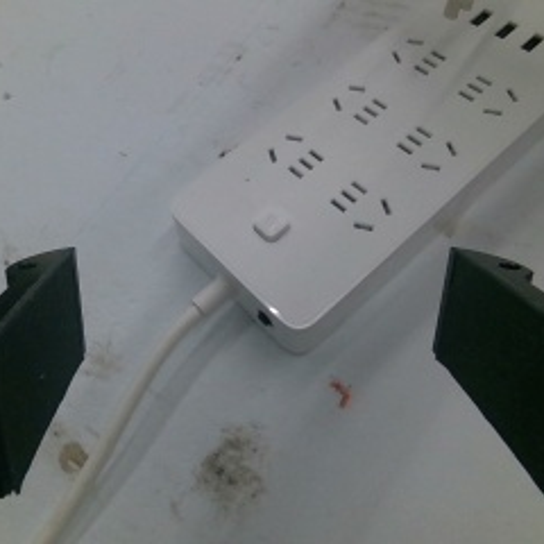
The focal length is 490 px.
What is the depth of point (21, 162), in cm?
28.6
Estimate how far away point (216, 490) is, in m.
0.192
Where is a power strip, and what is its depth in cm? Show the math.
Position in the image: (393, 159)
Edges: (338, 73), (462, 209)
Size in pixels = √((462 − 338)² + (209 − 73)²) = 184 px
Real size ≈ 8.8 cm
Distance from the camera = focal length × real size / size in pixels = 490 × 8.8 / 184 = 23.4 cm
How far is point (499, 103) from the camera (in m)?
0.221
